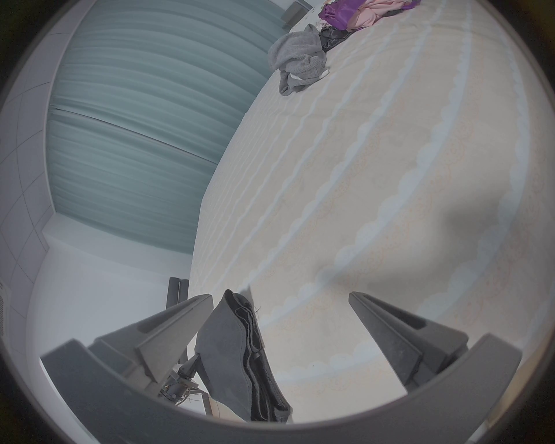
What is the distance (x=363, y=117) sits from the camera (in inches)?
5.66

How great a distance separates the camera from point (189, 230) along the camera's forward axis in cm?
195.7

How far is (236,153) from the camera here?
2.152 feet

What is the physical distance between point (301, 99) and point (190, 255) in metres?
2.629

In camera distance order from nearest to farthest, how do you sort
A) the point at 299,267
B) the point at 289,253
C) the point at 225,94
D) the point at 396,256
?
the point at 396,256, the point at 299,267, the point at 289,253, the point at 225,94

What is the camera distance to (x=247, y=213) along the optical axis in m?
0.329

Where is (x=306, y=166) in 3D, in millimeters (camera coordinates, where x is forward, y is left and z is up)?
(208, -43, 81)

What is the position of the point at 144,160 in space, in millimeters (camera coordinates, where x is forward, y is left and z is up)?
(1185, 1392, 651)

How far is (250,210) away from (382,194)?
0.255m

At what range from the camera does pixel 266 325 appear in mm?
181

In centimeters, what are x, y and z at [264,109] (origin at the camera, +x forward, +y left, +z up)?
(52.5, 5.1, 45.8)

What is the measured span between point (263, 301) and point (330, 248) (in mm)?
129

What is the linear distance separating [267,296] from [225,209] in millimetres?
375

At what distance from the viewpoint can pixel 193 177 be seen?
1501 millimetres

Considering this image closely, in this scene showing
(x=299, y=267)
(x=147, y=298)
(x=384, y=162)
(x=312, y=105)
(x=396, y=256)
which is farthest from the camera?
(x=147, y=298)

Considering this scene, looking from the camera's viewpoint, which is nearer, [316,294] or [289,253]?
[316,294]

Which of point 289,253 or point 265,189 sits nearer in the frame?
point 289,253

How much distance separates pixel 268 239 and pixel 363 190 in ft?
0.500

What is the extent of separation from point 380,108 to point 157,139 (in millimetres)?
1766

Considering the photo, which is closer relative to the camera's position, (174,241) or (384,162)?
(384,162)

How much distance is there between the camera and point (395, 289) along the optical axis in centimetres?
8.6

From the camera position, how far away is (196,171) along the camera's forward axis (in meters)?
1.466

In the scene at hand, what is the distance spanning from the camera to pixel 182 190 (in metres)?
1.559
